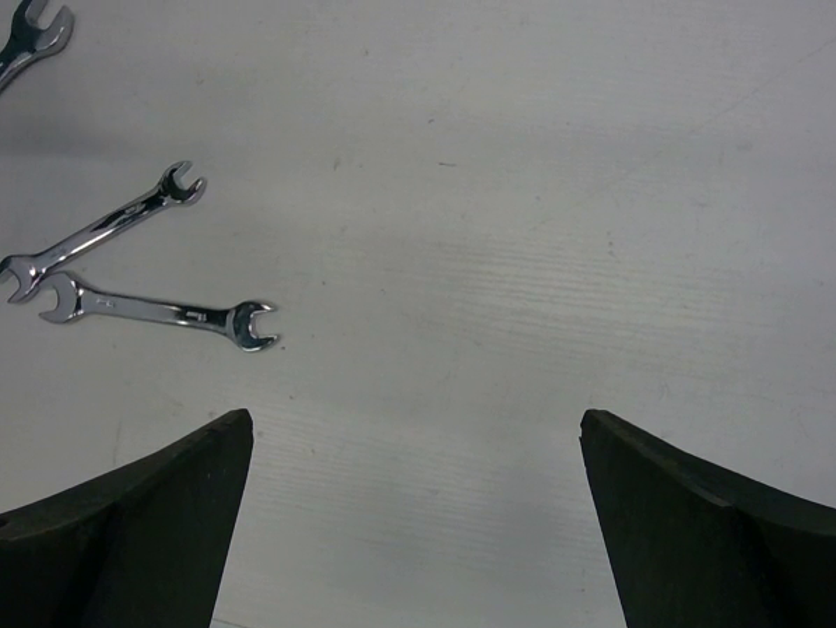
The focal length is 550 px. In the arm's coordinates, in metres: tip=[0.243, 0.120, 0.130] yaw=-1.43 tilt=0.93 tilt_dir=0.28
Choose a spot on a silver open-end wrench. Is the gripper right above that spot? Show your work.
Silver open-end wrench: at (80, 300)
Spot straight below the gripper: (466, 404)
Error right in the image ≈ -0.231 m
Error up in the image ≈ 0.063 m
Image right, in the arm's axes = (cos(yaw), sin(yaw)) = (cos(-1.43), sin(-1.43)) = (0.140, -0.990)
Image up, in the arm's axes = (-sin(yaw), cos(yaw)) = (0.990, 0.140)
Move = error right × image right + error up × image up = -0.231 × (0.140, -0.990) + 0.063 × (0.990, 0.140) = (0.030, 0.238) m
Goal = tip + move = (0.243, 0.120) + (0.030, 0.238) = (0.273, 0.358) m
Distance to move = √(0.030² + 0.238²) = 0.240 m
Lined up (within 0.02 m)? 0.240 ≥ 0.02, so no
